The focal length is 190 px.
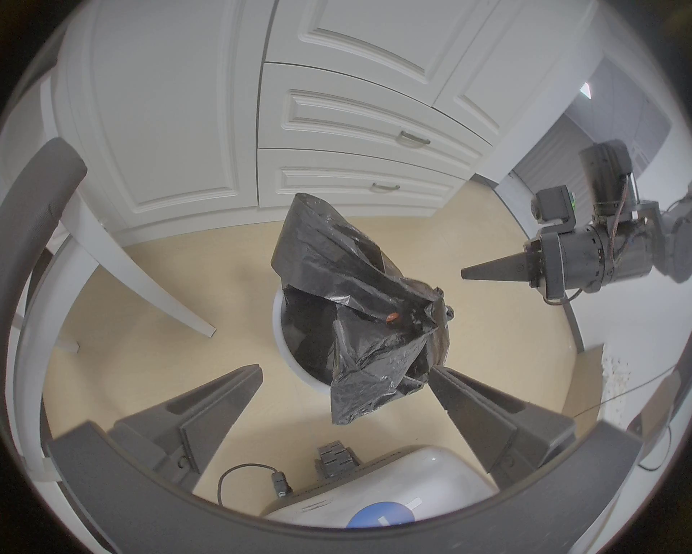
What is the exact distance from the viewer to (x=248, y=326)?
420mm

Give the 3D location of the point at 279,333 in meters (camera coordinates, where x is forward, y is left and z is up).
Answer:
(0.221, 0.082, -0.070)

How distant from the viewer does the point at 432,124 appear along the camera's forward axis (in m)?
0.39

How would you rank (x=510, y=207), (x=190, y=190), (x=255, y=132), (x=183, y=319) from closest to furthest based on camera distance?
(x=183, y=319) < (x=255, y=132) < (x=190, y=190) < (x=510, y=207)

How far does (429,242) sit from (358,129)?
574 mm

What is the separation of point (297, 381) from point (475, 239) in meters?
1.15

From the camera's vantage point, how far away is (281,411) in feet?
1.17

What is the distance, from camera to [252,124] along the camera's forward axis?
0.936ft

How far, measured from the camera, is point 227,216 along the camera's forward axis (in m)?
0.48

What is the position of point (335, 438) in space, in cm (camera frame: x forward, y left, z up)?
(35.8, 2.2, -38.1)

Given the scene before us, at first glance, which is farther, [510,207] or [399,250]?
[510,207]

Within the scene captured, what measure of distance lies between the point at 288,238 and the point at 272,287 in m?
0.38

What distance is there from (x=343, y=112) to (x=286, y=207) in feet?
1.04

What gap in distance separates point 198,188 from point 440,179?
787mm

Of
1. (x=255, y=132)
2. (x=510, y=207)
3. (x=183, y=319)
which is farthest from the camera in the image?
(x=510, y=207)

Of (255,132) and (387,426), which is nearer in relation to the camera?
(255,132)

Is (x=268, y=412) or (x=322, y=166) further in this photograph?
(x=322, y=166)

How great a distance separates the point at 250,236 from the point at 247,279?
14.8 centimetres

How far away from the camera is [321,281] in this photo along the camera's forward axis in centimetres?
15.6

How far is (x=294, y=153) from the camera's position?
0.39m

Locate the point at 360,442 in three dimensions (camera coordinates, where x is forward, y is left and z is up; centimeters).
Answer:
(36.5, -3.9, -40.6)

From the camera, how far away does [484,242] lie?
997mm

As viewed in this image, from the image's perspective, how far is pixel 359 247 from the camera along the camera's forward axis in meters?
0.16
